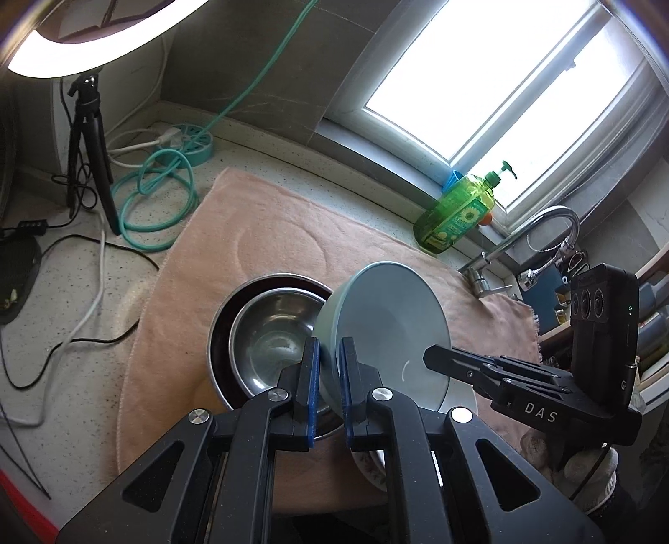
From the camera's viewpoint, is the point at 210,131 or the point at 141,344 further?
the point at 210,131

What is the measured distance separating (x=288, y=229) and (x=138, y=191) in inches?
9.10

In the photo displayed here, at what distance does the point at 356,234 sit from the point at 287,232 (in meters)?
0.125

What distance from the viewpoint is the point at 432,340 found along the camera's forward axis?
0.180m

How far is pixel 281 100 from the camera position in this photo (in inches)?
15.58

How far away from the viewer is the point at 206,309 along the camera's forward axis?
24.3 cm

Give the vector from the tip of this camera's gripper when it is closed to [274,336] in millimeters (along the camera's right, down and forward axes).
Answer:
(-49, 17, 89)

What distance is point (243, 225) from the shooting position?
317 millimetres

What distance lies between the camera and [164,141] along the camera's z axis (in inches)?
11.41

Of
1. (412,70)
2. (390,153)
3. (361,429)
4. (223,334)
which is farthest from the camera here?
(390,153)

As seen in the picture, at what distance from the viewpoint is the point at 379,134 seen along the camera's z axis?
547mm

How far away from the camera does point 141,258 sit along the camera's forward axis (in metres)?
0.257

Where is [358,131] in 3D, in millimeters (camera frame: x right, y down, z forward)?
(68, -352, 542)

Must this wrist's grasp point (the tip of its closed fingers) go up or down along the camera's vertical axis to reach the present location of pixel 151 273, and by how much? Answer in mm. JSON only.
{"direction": "up", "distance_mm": 40}

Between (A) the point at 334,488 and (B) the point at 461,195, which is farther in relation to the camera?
(B) the point at 461,195

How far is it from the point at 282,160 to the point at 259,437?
52.5 centimetres

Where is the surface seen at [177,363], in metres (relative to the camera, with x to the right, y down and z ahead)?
(-0.143, 0.080, 0.201)

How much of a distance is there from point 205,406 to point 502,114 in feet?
2.654

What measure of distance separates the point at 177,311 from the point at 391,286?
0.205 metres

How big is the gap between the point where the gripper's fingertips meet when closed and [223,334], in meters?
0.092

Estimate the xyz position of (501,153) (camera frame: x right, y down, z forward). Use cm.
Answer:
(52.9, -38.3, 59.3)

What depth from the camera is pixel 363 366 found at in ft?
0.318

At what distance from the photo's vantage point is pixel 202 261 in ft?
0.865

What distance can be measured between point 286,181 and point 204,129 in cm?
18.7

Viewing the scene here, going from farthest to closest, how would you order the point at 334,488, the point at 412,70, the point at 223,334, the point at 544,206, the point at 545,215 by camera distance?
the point at 544,206
the point at 412,70
the point at 545,215
the point at 334,488
the point at 223,334

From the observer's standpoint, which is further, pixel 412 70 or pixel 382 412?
pixel 412 70

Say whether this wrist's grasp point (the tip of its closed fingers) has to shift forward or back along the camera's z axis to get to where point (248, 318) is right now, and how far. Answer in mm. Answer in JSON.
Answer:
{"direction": "forward", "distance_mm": 66}
